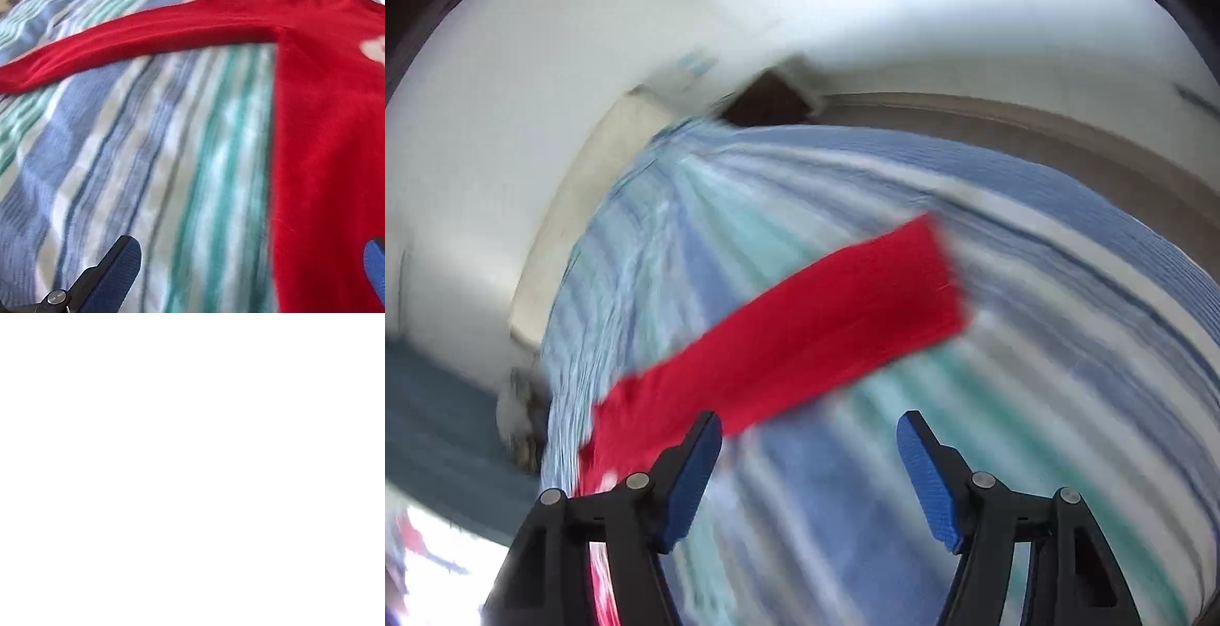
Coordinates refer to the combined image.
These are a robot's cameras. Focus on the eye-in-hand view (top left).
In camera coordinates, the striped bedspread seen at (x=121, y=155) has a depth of 18.8 centimeters.
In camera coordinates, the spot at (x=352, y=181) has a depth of 15.8 centimeters.
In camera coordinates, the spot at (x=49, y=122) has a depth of 21.2 centimeters.
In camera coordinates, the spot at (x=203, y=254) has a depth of 15.2 centimeters.
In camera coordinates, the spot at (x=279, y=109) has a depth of 19.9 centimeters.
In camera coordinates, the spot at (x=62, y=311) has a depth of 6.4 centimeters.
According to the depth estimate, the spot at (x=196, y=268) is 14.7 centimeters from the camera.
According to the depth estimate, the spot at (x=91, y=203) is 16.5 centimeters from the camera.
